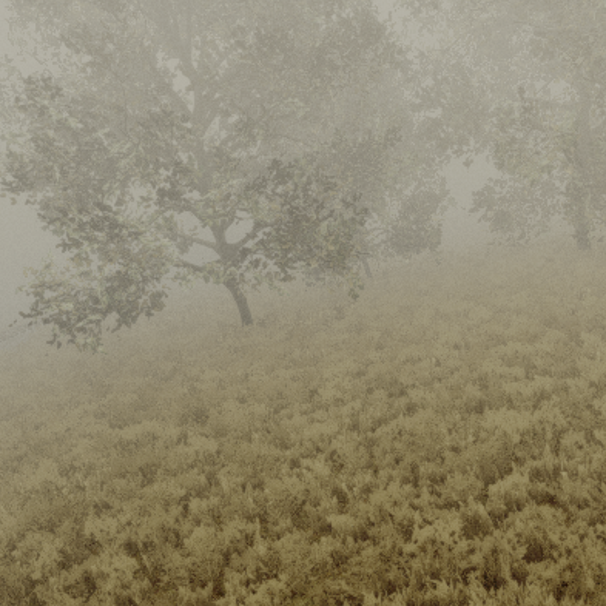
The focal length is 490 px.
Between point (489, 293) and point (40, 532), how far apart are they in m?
12.6

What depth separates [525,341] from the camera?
990cm

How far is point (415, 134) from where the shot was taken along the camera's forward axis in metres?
22.9

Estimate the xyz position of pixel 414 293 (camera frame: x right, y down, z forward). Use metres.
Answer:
(4.40, -0.32, 18.78)

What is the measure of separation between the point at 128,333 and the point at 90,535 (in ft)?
59.3

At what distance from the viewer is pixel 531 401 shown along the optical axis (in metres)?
7.69

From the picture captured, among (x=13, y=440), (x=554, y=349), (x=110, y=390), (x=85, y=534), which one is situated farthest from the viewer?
(x=110, y=390)

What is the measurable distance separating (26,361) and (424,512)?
2241cm

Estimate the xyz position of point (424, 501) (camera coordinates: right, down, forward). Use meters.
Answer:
(1.48, 2.39, 5.64)

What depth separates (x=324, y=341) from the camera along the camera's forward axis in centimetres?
1377

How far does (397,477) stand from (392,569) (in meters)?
2.15

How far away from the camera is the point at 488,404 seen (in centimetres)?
838

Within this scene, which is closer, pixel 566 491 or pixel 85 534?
pixel 566 491

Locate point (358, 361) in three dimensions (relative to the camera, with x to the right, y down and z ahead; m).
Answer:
(1.44, 1.48, 12.05)

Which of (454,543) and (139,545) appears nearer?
(454,543)

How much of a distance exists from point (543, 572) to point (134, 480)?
6273mm

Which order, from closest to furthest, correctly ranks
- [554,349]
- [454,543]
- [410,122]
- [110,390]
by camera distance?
[454,543] → [554,349] → [110,390] → [410,122]

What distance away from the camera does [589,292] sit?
43.8 feet

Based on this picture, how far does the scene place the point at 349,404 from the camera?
885 centimetres

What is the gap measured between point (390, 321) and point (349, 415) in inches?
247

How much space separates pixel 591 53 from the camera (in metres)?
13.2

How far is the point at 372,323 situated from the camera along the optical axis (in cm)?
1490

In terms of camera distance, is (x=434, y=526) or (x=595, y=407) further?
(x=595, y=407)
